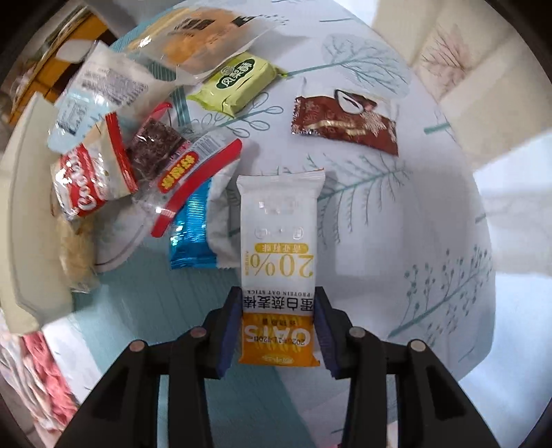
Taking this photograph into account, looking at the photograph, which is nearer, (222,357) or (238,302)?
(222,357)

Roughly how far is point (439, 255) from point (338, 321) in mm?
103

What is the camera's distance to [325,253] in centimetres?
12.8

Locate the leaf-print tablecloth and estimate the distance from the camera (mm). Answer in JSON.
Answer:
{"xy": [414, 241], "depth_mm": 123}

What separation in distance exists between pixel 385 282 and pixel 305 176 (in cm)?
8.6

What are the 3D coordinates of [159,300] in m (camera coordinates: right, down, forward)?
(-0.088, 0.047, 0.136)

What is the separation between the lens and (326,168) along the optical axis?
5.03 inches

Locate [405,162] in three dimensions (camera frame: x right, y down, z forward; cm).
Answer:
(9.2, -5.4, 12.4)

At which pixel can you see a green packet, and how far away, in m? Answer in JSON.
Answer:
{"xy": [238, 86], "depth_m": 0.117}

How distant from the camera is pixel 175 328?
13.5cm

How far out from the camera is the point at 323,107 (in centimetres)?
12.5

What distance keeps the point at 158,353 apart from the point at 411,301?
0.154m

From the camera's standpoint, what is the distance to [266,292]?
11.0cm

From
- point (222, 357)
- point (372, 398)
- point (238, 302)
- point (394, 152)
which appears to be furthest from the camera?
point (394, 152)

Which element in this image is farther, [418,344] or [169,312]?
[169,312]

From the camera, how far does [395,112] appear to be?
0.124m

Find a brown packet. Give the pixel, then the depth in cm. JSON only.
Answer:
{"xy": [345, 124], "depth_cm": 12.5}

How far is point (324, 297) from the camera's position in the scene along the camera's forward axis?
0.334 ft

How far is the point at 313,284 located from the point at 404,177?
9.8 cm

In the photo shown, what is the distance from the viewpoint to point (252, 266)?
111 mm
